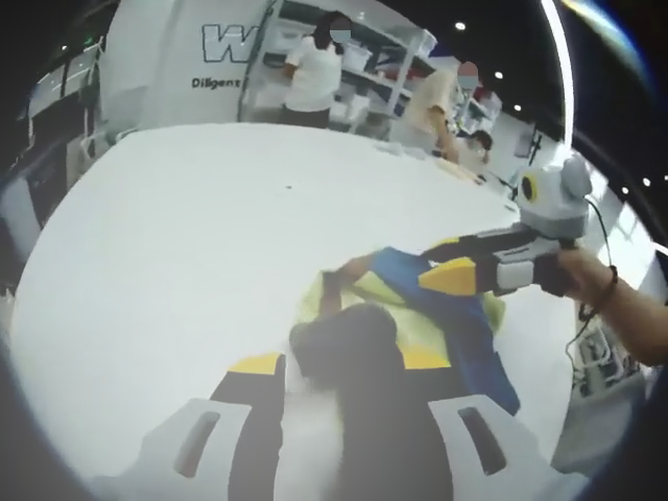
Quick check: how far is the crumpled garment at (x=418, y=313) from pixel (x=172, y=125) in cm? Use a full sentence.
The straight-line distance between the crumpled garment at (x=418, y=313) and pixel (x=172, y=125) is 258.4 cm.
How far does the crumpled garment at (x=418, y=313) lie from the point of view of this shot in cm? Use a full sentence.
The estimated depth of the crumpled garment at (x=418, y=313) from the camera is 19.7 cm.
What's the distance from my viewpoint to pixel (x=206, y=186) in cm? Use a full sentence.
The camera's distance to pixel (x=206, y=186) comes out to 29.2 cm.
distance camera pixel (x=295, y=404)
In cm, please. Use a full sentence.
Along the camera's viewing axis, pixel (x=295, y=404) is 12.2 cm out.
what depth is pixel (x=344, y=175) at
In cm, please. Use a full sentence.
The image puts pixel (x=344, y=175) at a depth of 46.7 cm.
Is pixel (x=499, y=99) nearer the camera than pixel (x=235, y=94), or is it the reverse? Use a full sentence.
For pixel (x=499, y=99) versus pixel (x=235, y=94), closer to the camera is pixel (x=235, y=94).
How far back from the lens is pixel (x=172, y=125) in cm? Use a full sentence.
The camera sees pixel (x=172, y=125) at a depth of 151.7 cm.
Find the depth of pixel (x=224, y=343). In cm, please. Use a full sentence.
The estimated depth of pixel (x=224, y=343) from the camera is 14.0 cm.
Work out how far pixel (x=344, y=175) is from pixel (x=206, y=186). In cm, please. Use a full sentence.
The distance of pixel (x=344, y=175) from pixel (x=206, y=186) is about 28.9 cm.
